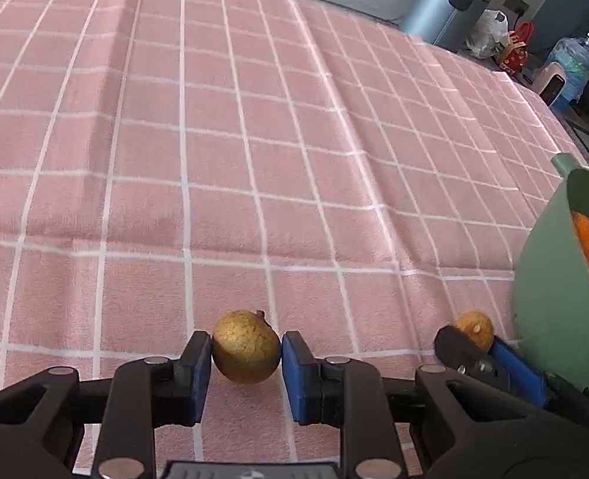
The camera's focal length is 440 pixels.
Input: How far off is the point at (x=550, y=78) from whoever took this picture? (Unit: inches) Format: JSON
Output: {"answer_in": 68.3}
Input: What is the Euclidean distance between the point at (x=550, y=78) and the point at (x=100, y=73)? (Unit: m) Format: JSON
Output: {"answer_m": 2.125}
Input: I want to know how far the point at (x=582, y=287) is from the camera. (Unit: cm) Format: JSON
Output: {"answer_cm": 18.4}
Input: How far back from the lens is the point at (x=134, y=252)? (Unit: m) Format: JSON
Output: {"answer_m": 0.186}
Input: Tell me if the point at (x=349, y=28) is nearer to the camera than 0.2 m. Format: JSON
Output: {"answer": false}
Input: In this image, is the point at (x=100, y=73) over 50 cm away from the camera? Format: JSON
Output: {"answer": false}
